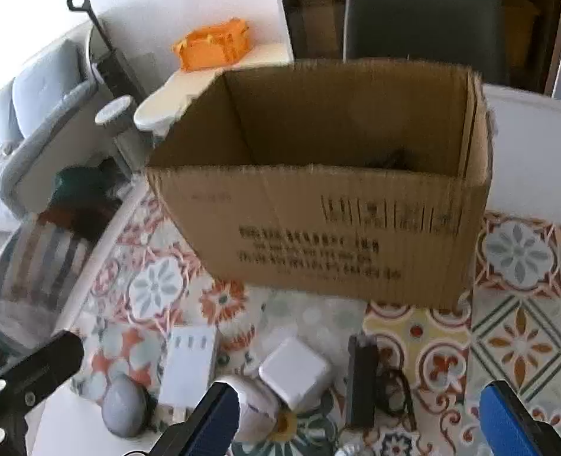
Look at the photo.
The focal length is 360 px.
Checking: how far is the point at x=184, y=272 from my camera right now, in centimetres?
38.3 cm
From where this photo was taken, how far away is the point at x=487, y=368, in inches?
9.2 in
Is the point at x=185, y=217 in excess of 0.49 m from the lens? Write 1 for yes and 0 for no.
0
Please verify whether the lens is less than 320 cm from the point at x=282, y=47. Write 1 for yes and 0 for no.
1
